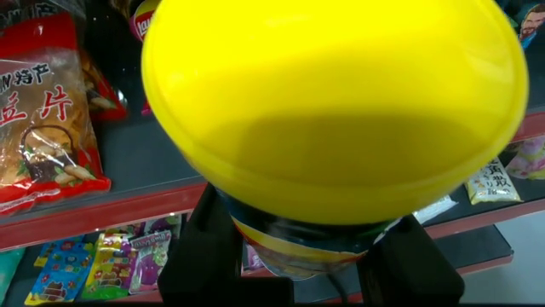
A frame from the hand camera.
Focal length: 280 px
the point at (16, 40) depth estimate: 40 cm
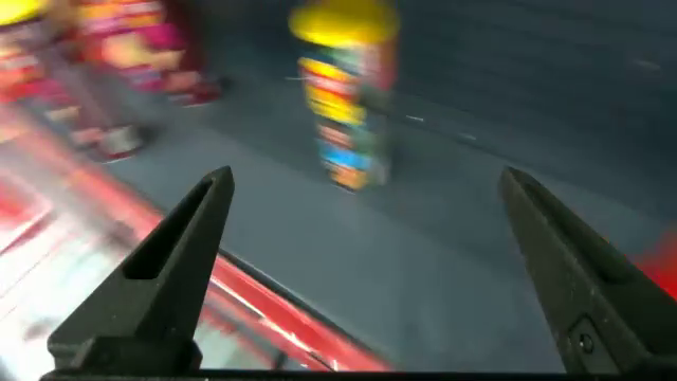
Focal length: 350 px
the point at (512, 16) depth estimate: 35 cm
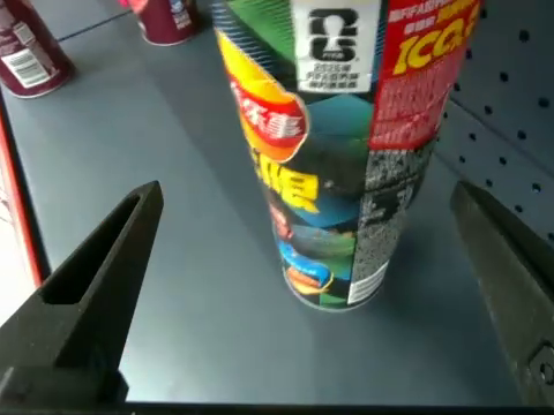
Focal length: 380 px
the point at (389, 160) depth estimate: 12 cm
